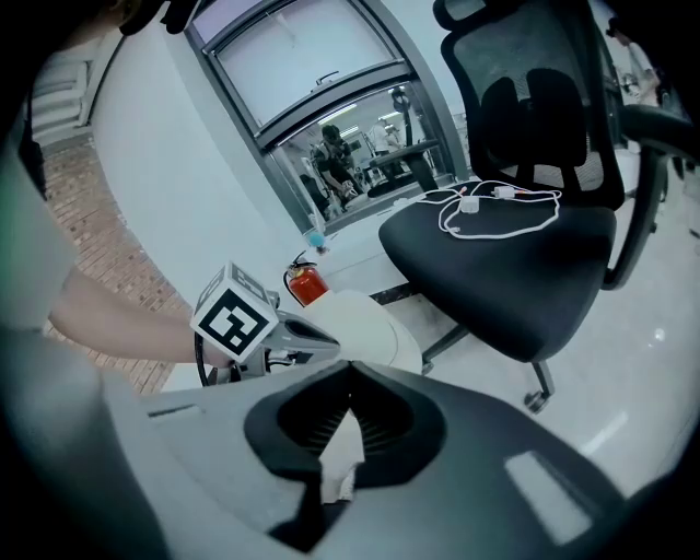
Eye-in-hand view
**Question:** What's the depth to pixel (224, 184), in centimeters? A rough figure will do. Leave out the unit.
**Answer:** 53

**Question:** From where this photo was taken, how far away is pixel (453, 258), in centimeters? A rough figure will do. Leave out the unit.
**Answer:** 26

**Question:** Which is farther out, pixel (479, 287) or pixel (378, 298)?
**Answer:** pixel (378, 298)

**Question:** Need depth of pixel (317, 218) from the camera. I need it in centimeters. A rough figure will do. Leave out the unit.
**Answer:** 71

**Question:** Could you estimate how far pixel (222, 233) is from the camera, in centimeters? A rough figure will do. Leave out the unit.
**Answer:** 65

**Question:** Tell me how far into the scene pixel (324, 278) sits, measured from the camera. I need it in centimeters. A rough figure will do. Leave out the unit.
**Answer:** 79

